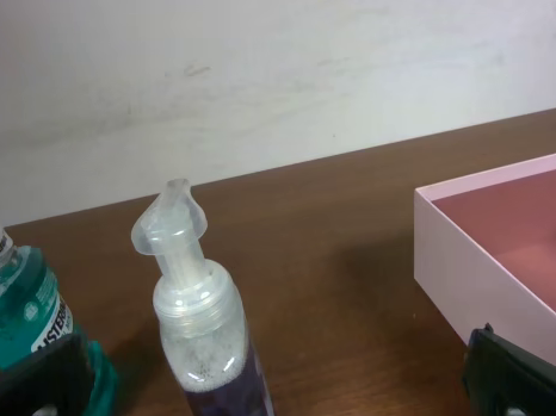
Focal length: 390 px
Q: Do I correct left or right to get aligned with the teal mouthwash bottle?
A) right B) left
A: B
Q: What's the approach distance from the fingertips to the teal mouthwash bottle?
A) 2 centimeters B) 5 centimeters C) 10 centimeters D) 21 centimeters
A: C
